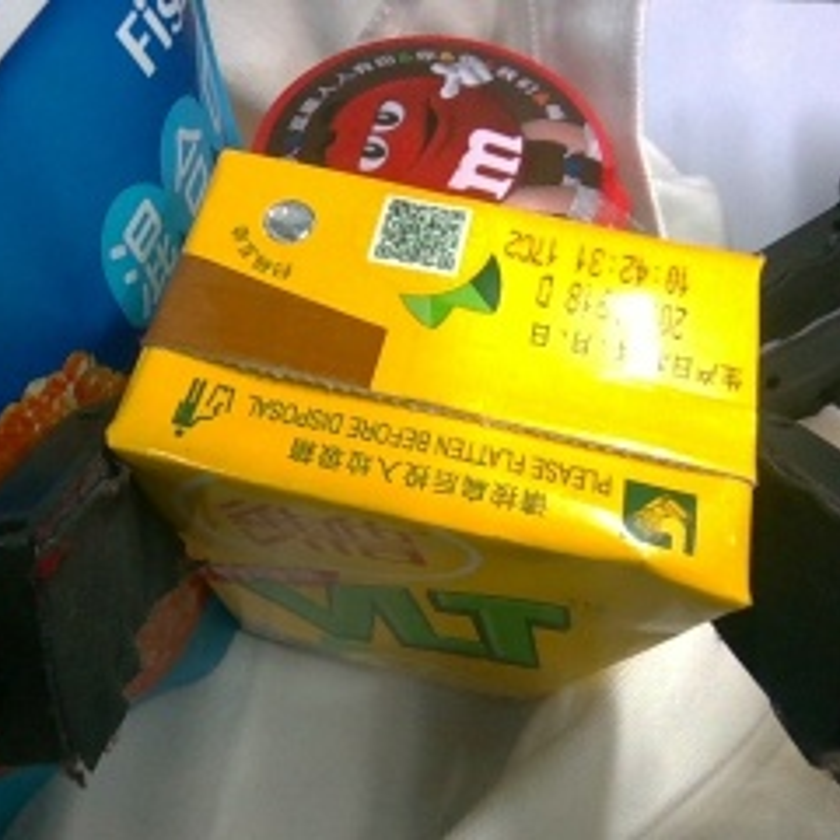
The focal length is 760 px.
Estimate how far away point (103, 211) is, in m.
0.085
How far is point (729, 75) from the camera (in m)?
0.240
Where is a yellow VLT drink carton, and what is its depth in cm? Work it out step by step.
Pixel: (432, 432)
Edge pixels: (135, 374), (745, 499)
Apparent span = √((745 − 135)² + (499 − 374)²) = 623 px
Actual span ≈ 5.9 cm
Depth = focal length × actual span / apparent span = 760 × 5.9 / 623 = 7.2 cm
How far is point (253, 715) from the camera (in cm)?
16.5
